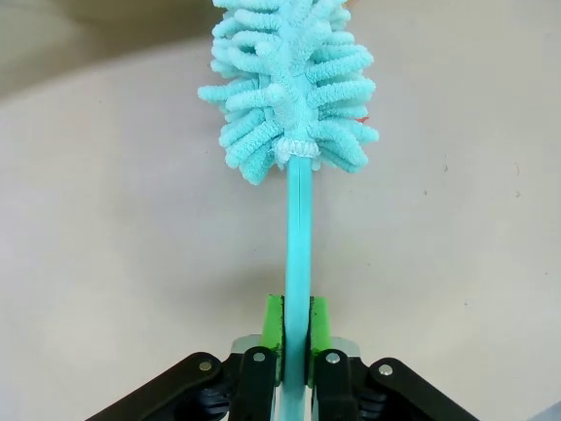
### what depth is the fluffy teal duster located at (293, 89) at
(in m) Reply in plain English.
Somewhere near 0.126 m.

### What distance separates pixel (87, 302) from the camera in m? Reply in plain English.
Depth: 0.247 m.

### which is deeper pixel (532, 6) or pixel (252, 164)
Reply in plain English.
Pixel (532, 6), by depth.

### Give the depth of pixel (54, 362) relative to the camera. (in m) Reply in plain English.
Looks like 0.248 m.

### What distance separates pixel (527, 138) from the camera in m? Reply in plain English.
Pixel (527, 138) sits about 0.257 m away.

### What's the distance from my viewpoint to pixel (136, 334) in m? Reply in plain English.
That's 0.251 m.

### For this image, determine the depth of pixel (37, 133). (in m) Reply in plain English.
I'd estimate 0.237 m.

